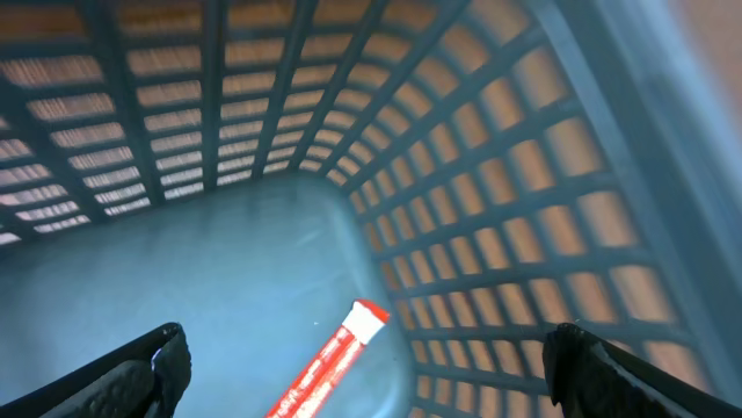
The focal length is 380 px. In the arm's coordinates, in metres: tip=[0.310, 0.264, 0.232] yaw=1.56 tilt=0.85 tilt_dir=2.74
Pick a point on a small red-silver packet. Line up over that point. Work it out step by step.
Small red-silver packet: pixel (313, 387)
Where the gripper would land: (255, 333)
Error right in the image ≈ 0.048 m
Error up in the image ≈ -0.038 m
Image right, in the arm's axes = (cos(yaw), sin(yaw)) = (cos(1.56), sin(1.56)) = (0.011, 1.000)
Image up, in the arm's axes = (-sin(yaw), cos(yaw)) = (-1.000, 0.011)
Move = error right × image right + error up × image up = 0.048 × (0.011, 1.000) + (-0.038) × (-1.000, 0.011) = (0.039, 0.048) m
Goal = tip + move = (0.310, 0.264) + (0.039, 0.048) = (0.349, 0.312) m
Length of the move = √(0.039² + 0.048²) = 0.062 m
Lined up before the move (within 0.02 m)? 0.062 ≥ 0.02, so no
